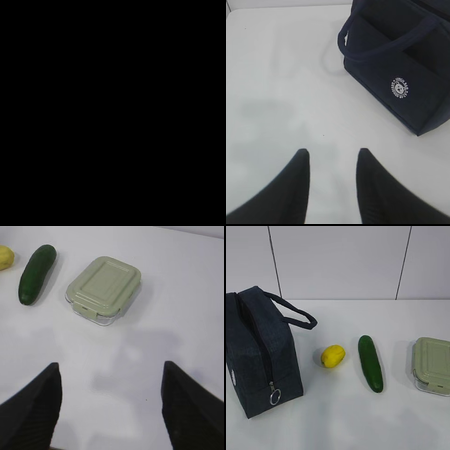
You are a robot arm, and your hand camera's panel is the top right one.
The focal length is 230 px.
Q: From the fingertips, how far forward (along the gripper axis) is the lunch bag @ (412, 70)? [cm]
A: 22.9
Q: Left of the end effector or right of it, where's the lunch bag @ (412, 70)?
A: right
